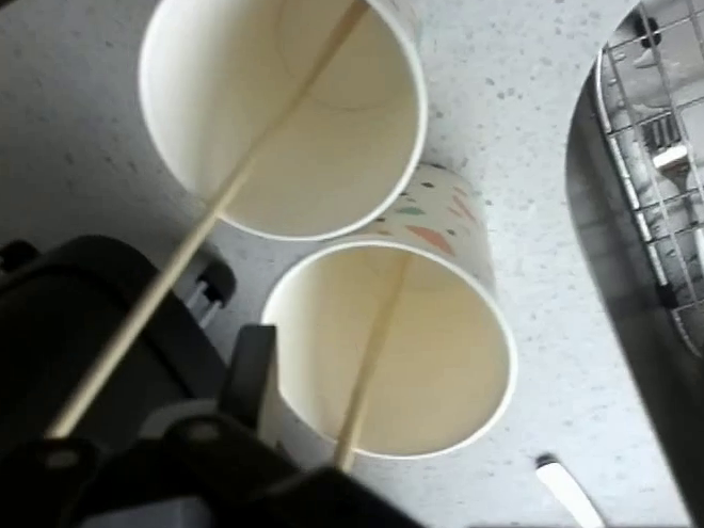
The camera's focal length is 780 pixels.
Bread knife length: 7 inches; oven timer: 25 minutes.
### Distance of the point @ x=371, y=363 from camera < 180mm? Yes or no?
No

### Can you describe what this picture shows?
Two paper cups with thin wooden sticks in them stand on a speckled pale countertop beside a sink with a wire rack, with a black gripper at the lower left.

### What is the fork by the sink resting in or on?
The fork is in the wire rack at the sink.

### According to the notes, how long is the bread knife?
The bread knife is 7 inches long.

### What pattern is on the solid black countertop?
The countertop isn't solid black; it is pale grey or white with small speckles.

